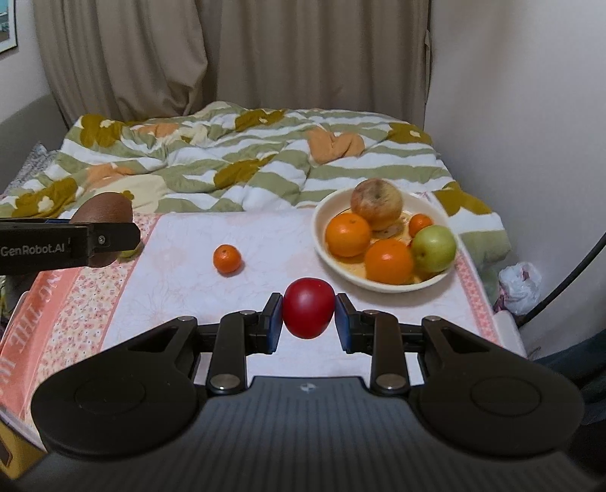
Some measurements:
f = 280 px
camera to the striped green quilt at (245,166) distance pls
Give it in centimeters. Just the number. 83
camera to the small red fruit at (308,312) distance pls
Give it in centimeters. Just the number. 13
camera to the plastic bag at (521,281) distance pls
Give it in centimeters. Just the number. 63
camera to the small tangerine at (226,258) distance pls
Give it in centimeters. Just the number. 34
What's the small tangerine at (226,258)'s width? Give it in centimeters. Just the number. 4
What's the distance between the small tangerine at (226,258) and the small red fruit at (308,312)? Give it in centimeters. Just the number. 23
